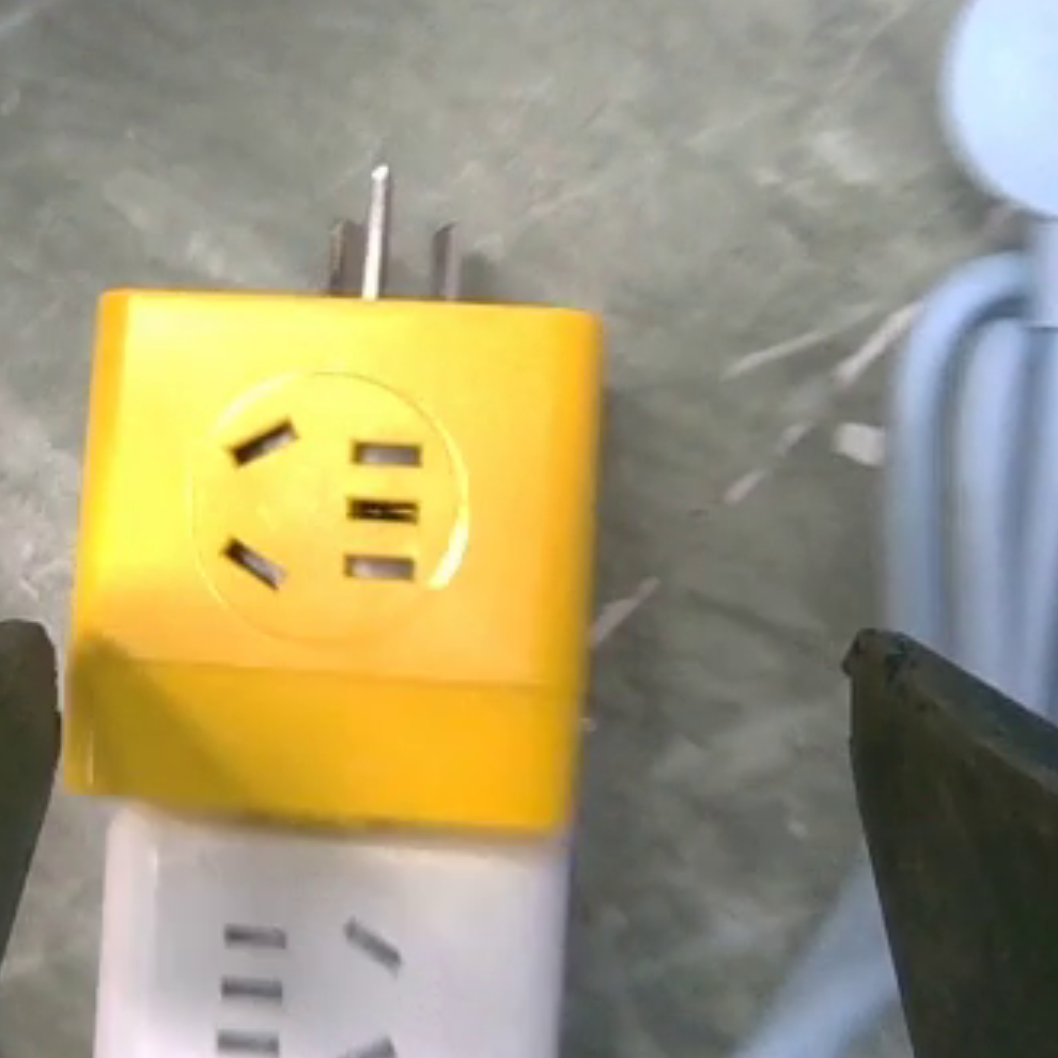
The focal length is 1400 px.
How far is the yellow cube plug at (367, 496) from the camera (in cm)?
16.0
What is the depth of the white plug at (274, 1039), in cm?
16.8
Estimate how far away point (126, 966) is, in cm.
16.7
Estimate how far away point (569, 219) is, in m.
0.21
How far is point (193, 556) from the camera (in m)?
0.16
